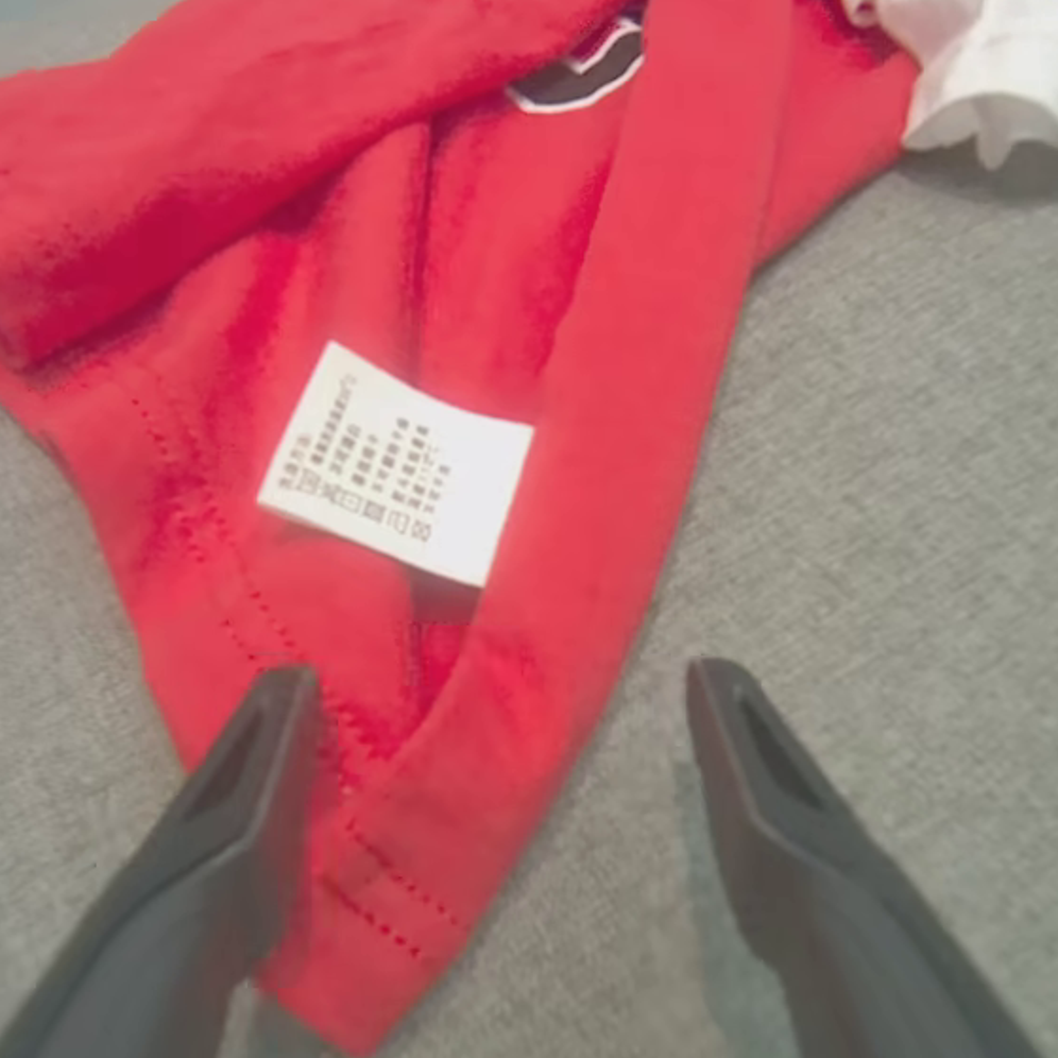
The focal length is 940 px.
Toward the red garment at 238,195 in the image: is the white label moved up or down?
Answer:
up
To bring the white label to the red garment at 238,195, is the motion to the right or to the left in the image?
Answer:
left
The gripper's maximum opening is 0.02 m. Is the white label too wide to go between the fingers? (yes/no)
Answer:
yes
